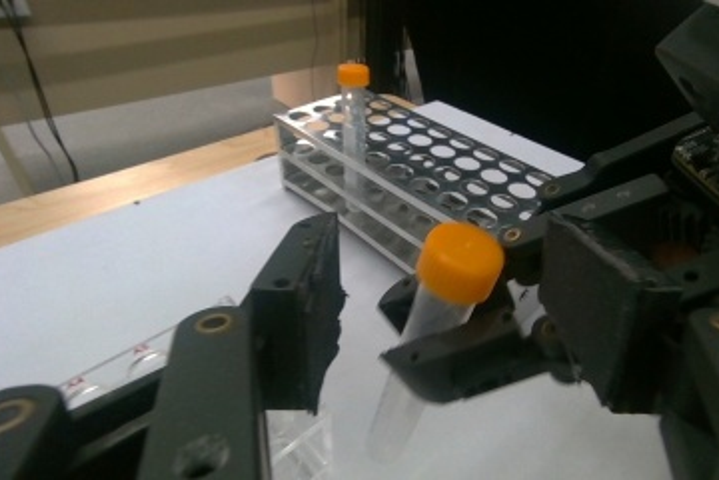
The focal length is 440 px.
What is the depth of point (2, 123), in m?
1.182
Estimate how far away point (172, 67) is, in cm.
137.4
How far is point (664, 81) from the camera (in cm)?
88.1
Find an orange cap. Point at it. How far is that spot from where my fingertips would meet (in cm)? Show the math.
Where the fingertips would meet: at (435, 247), depth ≈ 11.2 cm
Orange cap: at (460, 261), depth ≈ 10.5 cm
Ahead = object depth - fingertip depth = 10.5 - 11.2 = -0.7 cm
Right of the fingertips ≈ 0.5 cm
Down from the fingertips ≈ 0.3 cm
Total distance = √(ahead² + right² + down²) = √((-0.7)² + 0.5² + 0.3²) = 0.9 cm
